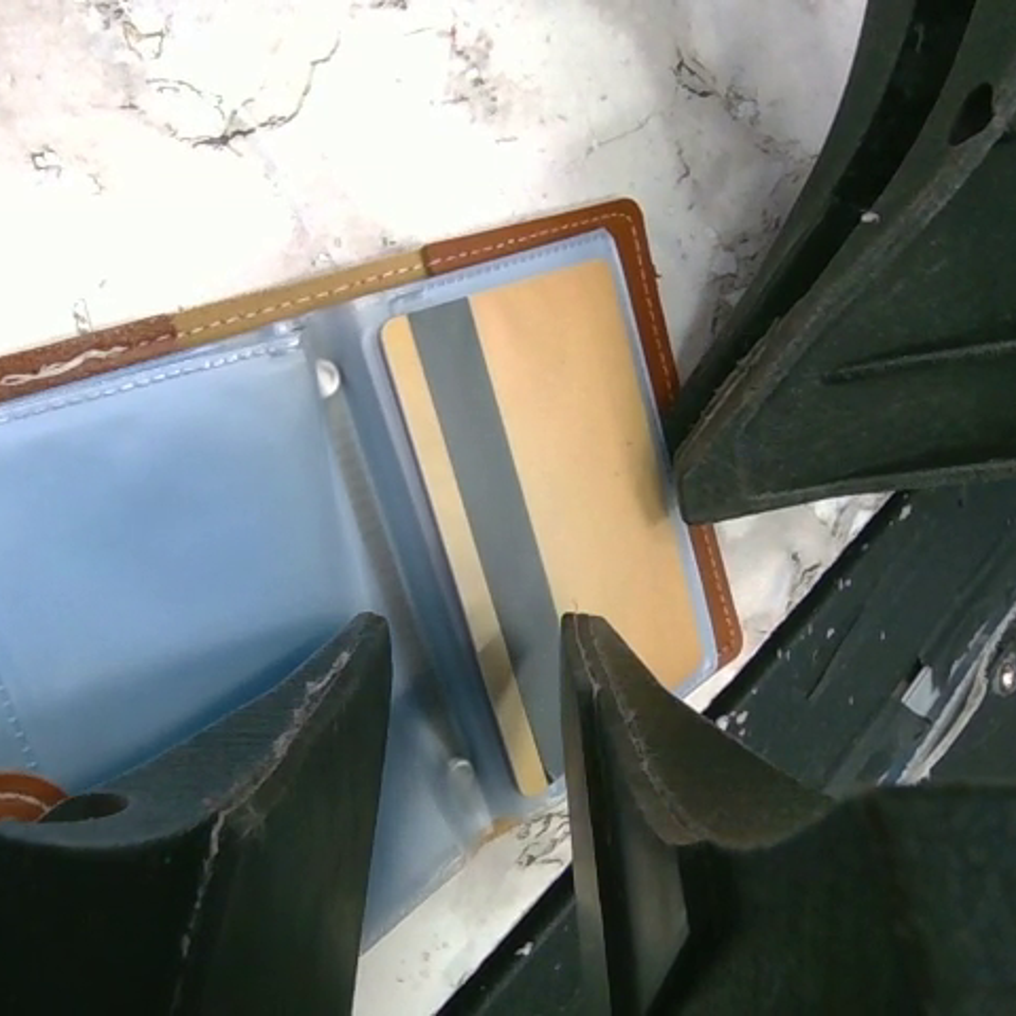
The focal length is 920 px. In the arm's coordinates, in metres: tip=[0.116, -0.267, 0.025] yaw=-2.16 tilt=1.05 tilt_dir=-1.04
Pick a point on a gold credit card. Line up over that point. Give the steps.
Gold credit card: pixel (523, 401)
Going straight down, the gripper lands at: (449, 630)
Gap right in the image ≈ 0.013 m
Gap up in the image ≈ 0.040 m
Image right, in the arm's axes = (cos(yaw), sin(yaw)) = (cos(-2.16), sin(-2.16)) = (-0.556, -0.831)
Image up, in the arm's axes = (-sin(yaw), cos(yaw)) = (0.831, -0.556)
Move = gap right × image right + gap up × image up = 0.013 × (-0.556, -0.831) + 0.040 × (0.831, -0.556) = (0.026, -0.033) m
Target = tip + move = (0.116, -0.267) + (0.026, -0.033) = (0.142, -0.300) m
Distance to move = √(0.026² + (-0.033)²) = 0.042 m
Lined up before the move (within 0.02 m)? 0.042 ≥ 0.02, so no
